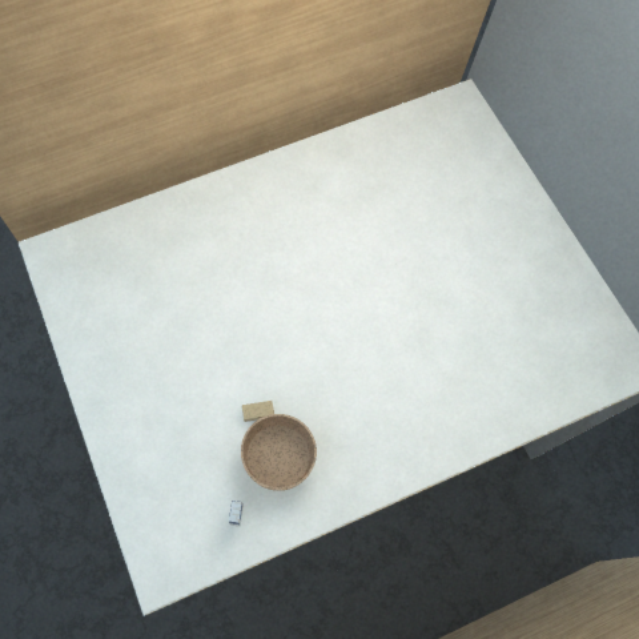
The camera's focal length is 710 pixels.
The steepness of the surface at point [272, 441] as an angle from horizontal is 0 degrees.
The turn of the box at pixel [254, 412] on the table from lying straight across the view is 11 degrees.
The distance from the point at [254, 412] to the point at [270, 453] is 7.1 cm.
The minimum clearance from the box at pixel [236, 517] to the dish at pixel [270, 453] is 3.7 cm.
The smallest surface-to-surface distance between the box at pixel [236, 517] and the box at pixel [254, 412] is 13.4 cm.
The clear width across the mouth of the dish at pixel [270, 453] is 11.2 cm.
